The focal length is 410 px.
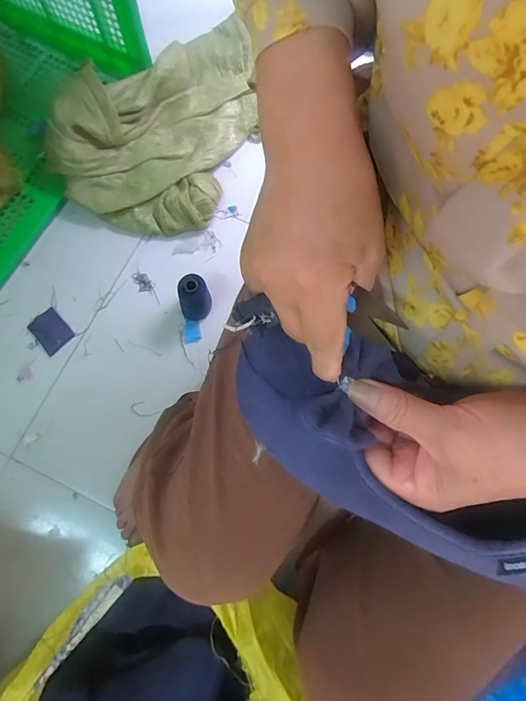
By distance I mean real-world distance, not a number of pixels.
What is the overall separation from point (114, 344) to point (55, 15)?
2.432 feet

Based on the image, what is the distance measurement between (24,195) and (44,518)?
0.63 meters

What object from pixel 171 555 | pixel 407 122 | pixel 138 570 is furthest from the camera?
pixel 138 570

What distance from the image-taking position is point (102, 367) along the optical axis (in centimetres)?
78.2

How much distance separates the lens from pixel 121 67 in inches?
35.76

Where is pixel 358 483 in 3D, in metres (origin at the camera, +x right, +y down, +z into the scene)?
(0.058, 0.081, 0.258)

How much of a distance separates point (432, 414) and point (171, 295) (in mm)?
664

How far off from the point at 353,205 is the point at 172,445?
0.843ft

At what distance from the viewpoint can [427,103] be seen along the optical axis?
0.538ft

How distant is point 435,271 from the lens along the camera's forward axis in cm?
25.9

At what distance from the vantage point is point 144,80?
0.83 m

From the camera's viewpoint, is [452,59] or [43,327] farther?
[43,327]

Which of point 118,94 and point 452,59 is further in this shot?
point 118,94

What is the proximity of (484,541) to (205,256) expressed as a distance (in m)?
0.71

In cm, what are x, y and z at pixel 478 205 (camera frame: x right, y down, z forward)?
(9.0, -6.1, 17.1)

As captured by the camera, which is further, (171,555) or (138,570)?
(138,570)

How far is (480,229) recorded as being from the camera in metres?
0.17

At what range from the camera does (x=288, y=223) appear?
0.20 m

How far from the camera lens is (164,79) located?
2.779ft

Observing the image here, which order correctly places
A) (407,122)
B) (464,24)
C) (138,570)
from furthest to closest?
(138,570) > (407,122) > (464,24)

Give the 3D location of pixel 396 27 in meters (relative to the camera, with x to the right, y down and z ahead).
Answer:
(0.052, -0.126, 0.154)

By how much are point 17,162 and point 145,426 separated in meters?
0.61

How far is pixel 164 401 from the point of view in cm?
77.5
